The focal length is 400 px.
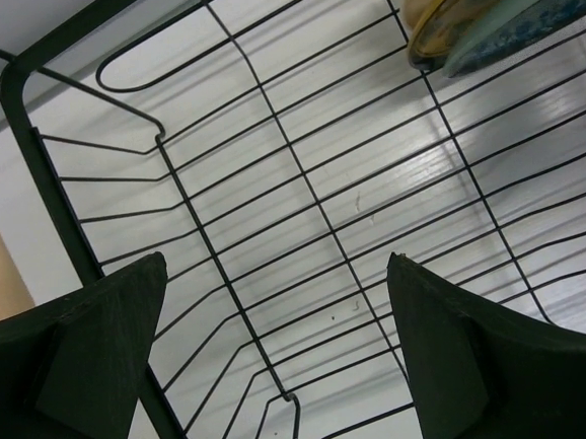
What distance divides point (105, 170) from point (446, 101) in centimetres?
30.1

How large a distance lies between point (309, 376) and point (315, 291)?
78 mm

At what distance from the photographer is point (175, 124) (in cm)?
34.8

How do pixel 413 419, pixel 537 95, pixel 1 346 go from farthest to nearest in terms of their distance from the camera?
pixel 413 419
pixel 537 95
pixel 1 346

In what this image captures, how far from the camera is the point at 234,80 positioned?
1.109 ft

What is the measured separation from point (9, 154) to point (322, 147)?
29.8 cm

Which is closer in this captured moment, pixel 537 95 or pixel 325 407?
pixel 537 95

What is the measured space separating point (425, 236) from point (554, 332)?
261 millimetres

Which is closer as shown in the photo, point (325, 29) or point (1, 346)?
point (1, 346)

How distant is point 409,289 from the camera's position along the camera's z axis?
0.122 metres

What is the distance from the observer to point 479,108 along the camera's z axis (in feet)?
1.028

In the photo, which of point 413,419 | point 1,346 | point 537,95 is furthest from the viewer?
point 413,419

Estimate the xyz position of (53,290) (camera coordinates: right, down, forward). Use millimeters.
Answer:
(-231, 68, 380)

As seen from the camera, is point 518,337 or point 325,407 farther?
point 325,407

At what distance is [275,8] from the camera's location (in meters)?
0.329

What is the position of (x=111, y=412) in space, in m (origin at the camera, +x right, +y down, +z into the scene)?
(-0.048, 0.051, 0.105)

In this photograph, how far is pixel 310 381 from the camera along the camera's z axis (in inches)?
13.87

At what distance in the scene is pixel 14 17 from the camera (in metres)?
0.337

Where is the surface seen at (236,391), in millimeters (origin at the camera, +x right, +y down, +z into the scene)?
(-52, 158, 364)

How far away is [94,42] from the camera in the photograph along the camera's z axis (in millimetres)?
351

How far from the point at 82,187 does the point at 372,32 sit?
289mm

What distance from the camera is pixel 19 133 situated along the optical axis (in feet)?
0.687

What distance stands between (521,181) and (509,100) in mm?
65
